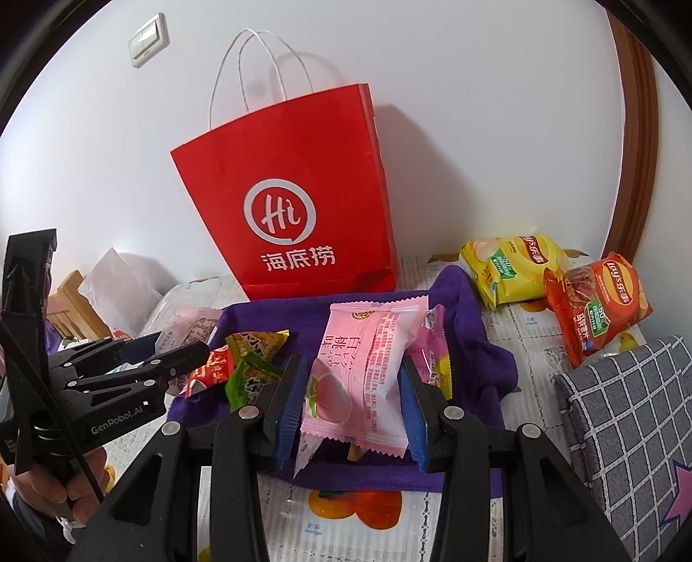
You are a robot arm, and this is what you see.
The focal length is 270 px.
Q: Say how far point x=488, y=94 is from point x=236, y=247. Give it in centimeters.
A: about 40.1 cm
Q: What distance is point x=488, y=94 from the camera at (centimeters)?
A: about 24.8 cm
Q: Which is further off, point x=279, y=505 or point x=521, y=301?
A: point x=521, y=301
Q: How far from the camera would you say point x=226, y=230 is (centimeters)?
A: about 29.8 cm
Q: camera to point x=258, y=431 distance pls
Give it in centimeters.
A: about 7.2 cm
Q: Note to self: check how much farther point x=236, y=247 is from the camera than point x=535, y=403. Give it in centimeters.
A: about 10.7 cm
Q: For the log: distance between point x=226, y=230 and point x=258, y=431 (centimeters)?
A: about 28.7 cm
